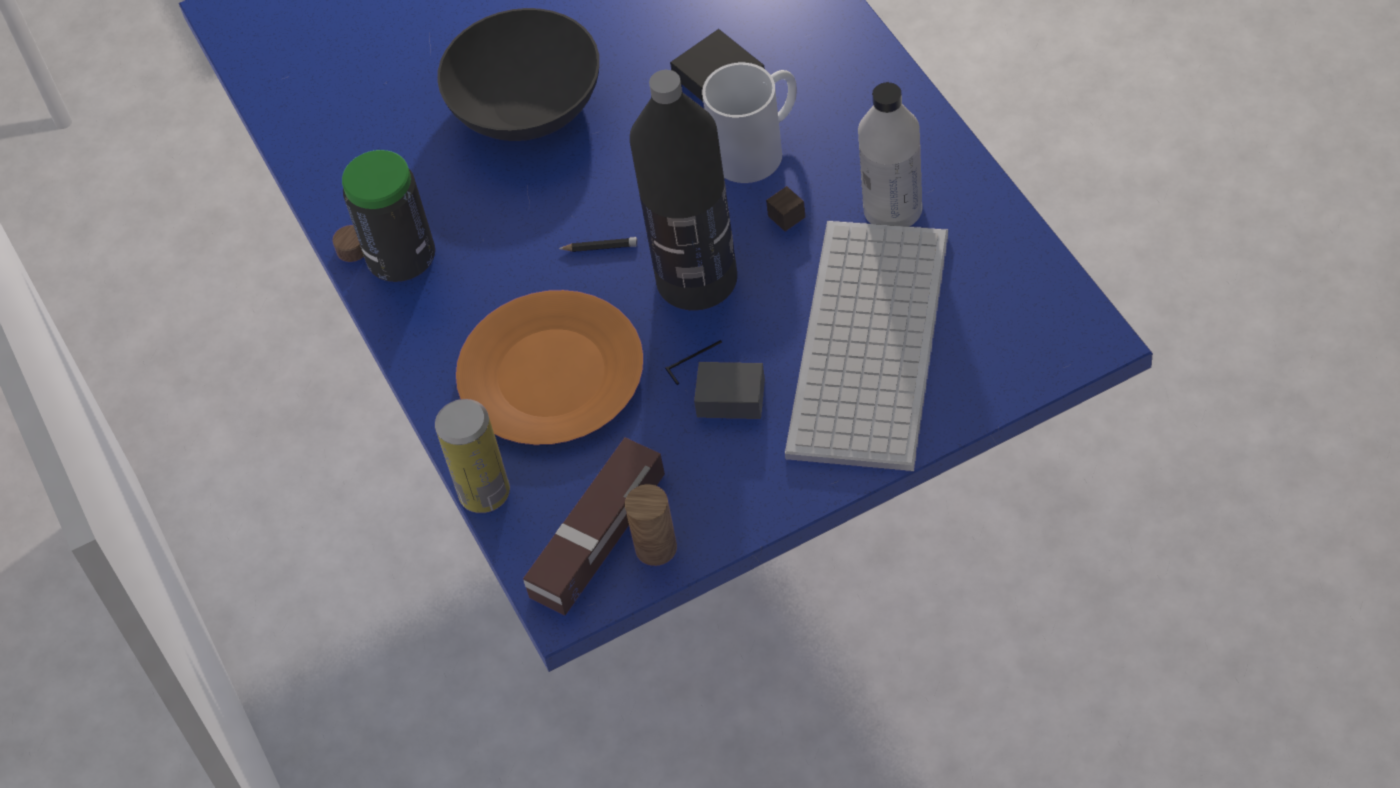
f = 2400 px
(1) How far is it from the bottle at (683, 197) over to the can at (472, 455)?
Solution: Around 0.33 m, point to point.
(2) Of point (1052, 639) and the can at (472, 455), which lies nearer to the camera?
Solution: It's the can at (472, 455).
(3) Give me the depth of the mug at (748, 118).
Solution: 2.55 m or so.
(4) What's the camera's distance to the block at (785, 208)?
Solution: Roughly 2.57 m from the viewpoint.
(5) How far back from the lens is the bottle at (683, 197)?
Solution: The bottle at (683, 197) sits about 2.39 m away.
(6) Which has the larger distance to the camera, point (821, 392) or point (225, 633)?
Solution: Probably point (225, 633).
